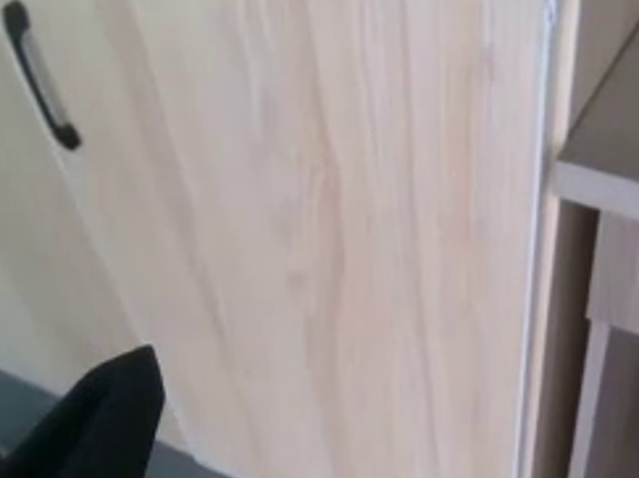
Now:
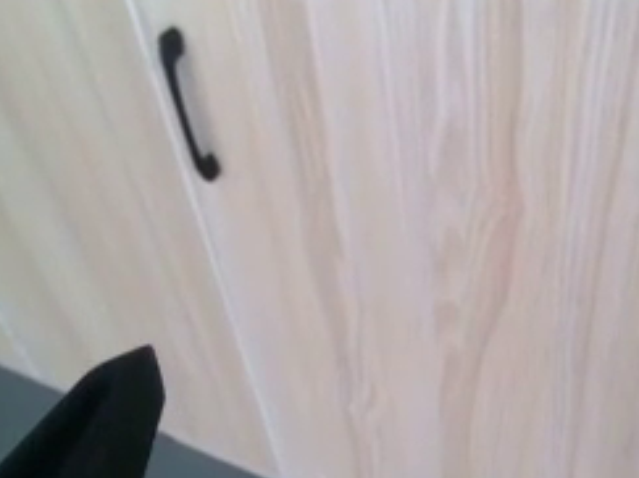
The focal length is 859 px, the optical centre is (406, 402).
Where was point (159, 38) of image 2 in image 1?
[3, 10]
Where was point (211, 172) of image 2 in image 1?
[72, 141]
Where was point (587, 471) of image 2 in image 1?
[448, 436]
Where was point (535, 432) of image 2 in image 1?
[395, 396]
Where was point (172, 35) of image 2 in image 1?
[15, 8]
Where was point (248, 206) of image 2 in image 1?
[109, 175]
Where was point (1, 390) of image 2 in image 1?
out of view
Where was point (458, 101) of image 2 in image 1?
[265, 69]
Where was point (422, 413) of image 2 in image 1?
[295, 380]
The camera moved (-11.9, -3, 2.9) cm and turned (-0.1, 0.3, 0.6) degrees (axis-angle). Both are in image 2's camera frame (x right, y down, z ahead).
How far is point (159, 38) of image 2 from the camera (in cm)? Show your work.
In image 1: (3, 10)
Lens distortion: small
With the camera's turn undone = (3, 10) rotated by (0.1, -0.3, -0.6) degrees = (-7, 11)
Parallax in x = -7 - 159 = -166 px
Pixels from centre = -7 - 406 = -413 px
Depth = (focal length * move right - pixels from centre * move ahead) / parallax = (859 * (-11.9) - (-413) * 2.9) / (-166) = (-10222.1 - (-1197.7)) / (-166) = -9024.4 / (-166) = 54.4 cm
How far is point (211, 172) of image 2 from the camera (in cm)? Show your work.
In image 1: (72, 141)
Lens distortion: small
With the camera's turn undone = (72, 141) rotated by (0.1, -0.3, -0.6) degrees = (64, 142)
Parallax in x = 64 - 211 = -147 px
Pixels from centre = 64 - 406 = -342 px
Depth = (focal length * move right - pixels from centre * move ahead) / parallax = (859 * (-11.9) - (-342) * 2.9) / (-147) = (-10222.1 - (-991.8)) / (-147) = -9230.3 / (-147) = 62.8 cm
